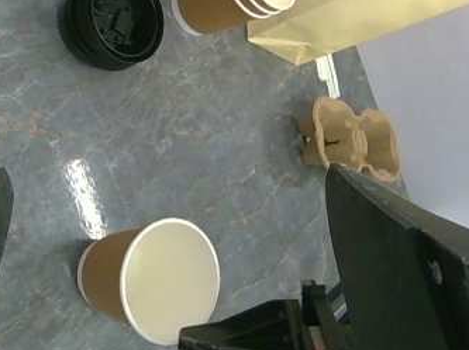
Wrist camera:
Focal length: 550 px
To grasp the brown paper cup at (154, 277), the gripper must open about 103 mm.
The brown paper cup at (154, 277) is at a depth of 436 mm.
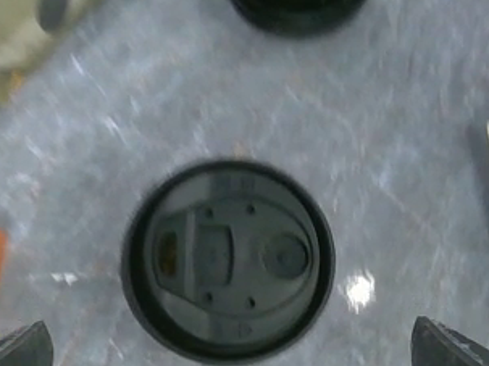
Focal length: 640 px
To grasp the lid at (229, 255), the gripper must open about 87 mm.
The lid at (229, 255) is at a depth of 254 mm.
